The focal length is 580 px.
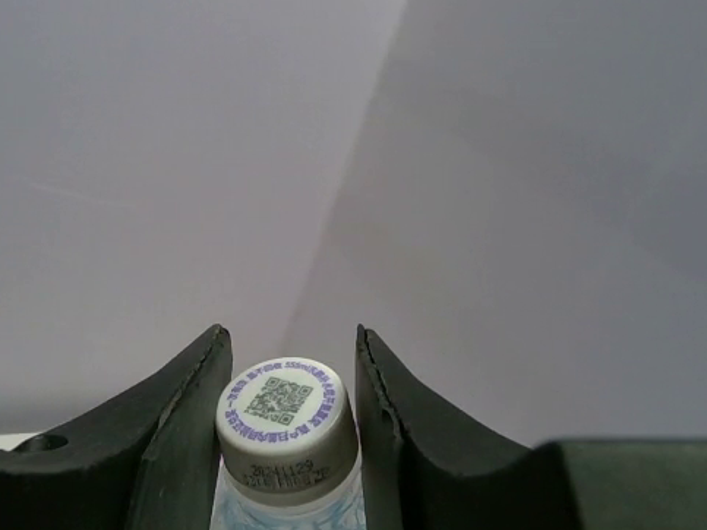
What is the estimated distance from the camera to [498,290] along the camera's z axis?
1.770 ft

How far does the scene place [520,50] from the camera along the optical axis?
53.5cm

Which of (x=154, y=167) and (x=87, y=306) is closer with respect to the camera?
(x=154, y=167)

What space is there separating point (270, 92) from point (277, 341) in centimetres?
38.1

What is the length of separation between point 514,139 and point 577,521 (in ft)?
1.760

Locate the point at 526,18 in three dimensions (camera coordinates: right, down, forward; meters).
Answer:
(0.156, -0.224, 0.533)

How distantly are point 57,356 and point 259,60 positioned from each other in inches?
17.74

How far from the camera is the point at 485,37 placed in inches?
22.55

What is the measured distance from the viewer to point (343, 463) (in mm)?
126

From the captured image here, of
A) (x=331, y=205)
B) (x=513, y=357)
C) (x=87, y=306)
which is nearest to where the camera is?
(x=513, y=357)

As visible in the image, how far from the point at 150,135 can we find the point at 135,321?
0.253 metres

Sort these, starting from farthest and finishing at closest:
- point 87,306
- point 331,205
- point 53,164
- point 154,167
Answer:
1. point 331,205
2. point 87,306
3. point 154,167
4. point 53,164

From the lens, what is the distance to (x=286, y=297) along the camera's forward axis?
845 mm

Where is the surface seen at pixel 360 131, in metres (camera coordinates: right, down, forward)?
(0.009, -0.172, 0.743)

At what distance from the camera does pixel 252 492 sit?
0.122 meters

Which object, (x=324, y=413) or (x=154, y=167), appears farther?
(x=154, y=167)

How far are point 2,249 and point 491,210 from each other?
1.736 feet

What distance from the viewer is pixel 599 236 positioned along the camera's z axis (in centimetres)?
45.9

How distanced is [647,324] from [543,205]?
133mm

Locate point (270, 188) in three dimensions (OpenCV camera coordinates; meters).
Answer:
(-0.109, -0.099, 0.741)

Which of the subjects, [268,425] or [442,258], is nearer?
[268,425]

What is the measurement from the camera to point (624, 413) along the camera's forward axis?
431 mm

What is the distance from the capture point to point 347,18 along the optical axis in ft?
2.214
